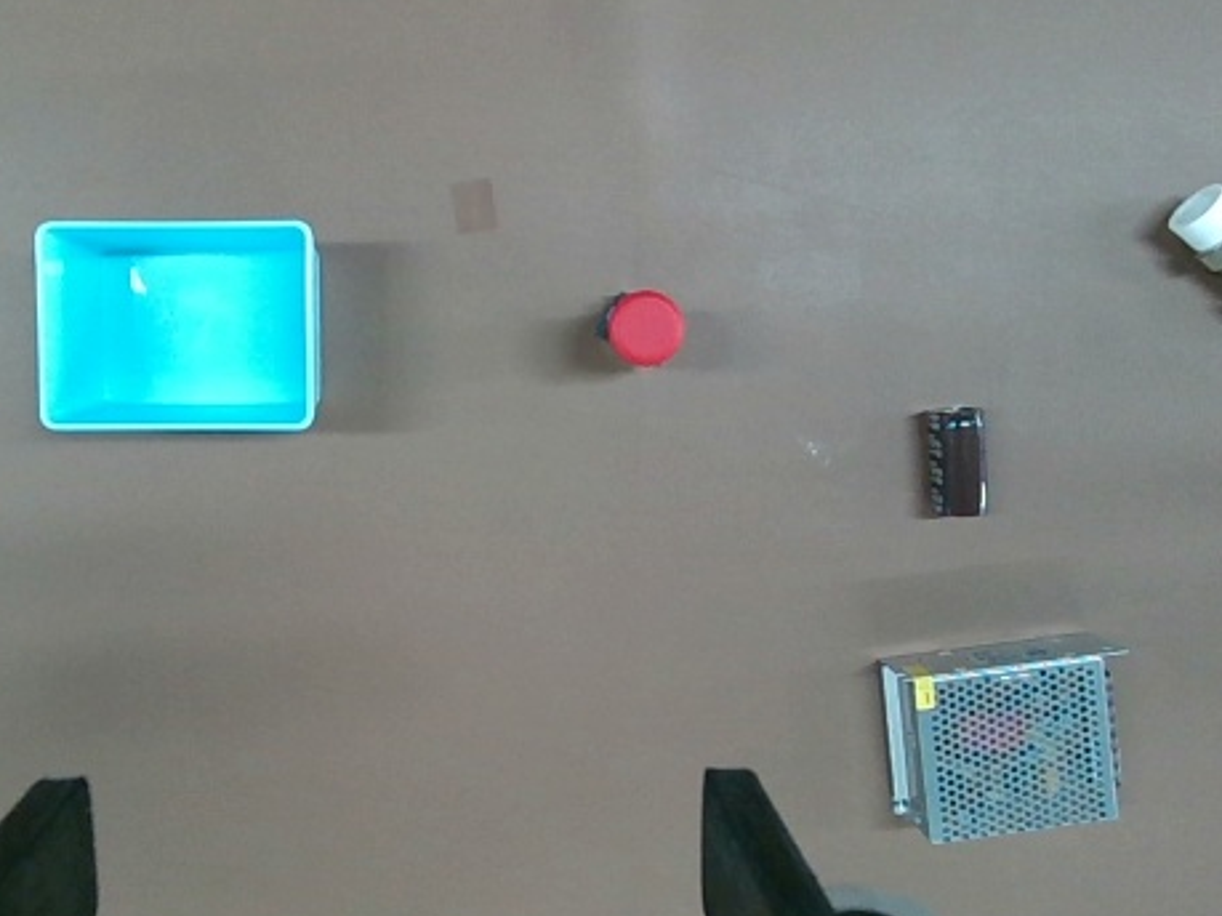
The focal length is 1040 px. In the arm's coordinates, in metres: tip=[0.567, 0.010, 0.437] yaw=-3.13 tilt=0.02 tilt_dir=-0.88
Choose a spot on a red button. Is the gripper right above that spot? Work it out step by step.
Red button: at (645, 323)
Going straight down, the gripper lands at: (464, 461)
Gap right in the picture ≈ 0.096 m
Gap up in the picture ≈ 0.078 m
Picture right, in the arm's axes = (cos(yaw), sin(yaw)) = (cos(-3.13), sin(-3.13)) = (-1.000, -0.012)
Picture up, in the arm's axes = (-sin(yaw), cos(yaw)) = (0.012, -1.000)
Move = gap right × picture right + gap up × picture up = 0.096 × (-1.000, -0.012) + 0.078 × (0.012, -1.000) = (-0.095, -0.079) m
Goal = tip + move = (0.567, 0.010) + (-0.095, -0.079) = (0.472, -0.069) m
Length of the move = √((-0.095)² + (-0.079)²) = 0.124 m
Lined up (within 0.02 m)? 0.124 ≥ 0.02, so no
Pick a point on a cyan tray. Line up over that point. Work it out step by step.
Cyan tray: at (174, 422)
Going straight down, the gripper lands at: (464, 461)
Gap right in the picture ≈ -0.155 m
Gap up in the picture ≈ 0.031 m
Picture right, in the arm's axes = (cos(yaw), sin(yaw)) = (cos(-3.13), sin(-3.13)) = (-1.000, -0.012)
Picture up, in the arm's axes = (-sin(yaw), cos(yaw)) = (0.012, -1.000)
Move = gap right × picture right + gap up × picture up = -0.155 × (-1.000, -0.012) + 0.031 × (0.012, -1.000) = (0.155, -0.029) m
Goal = tip + move = (0.567, 0.010) + (0.155, -0.029) = (0.722, -0.019) m
Length of the move = √(0.155² + (-0.029)²) = 0.158 m
Lined up to begin with (within 0.02 m)? 0.158 ≥ 0.02, so no
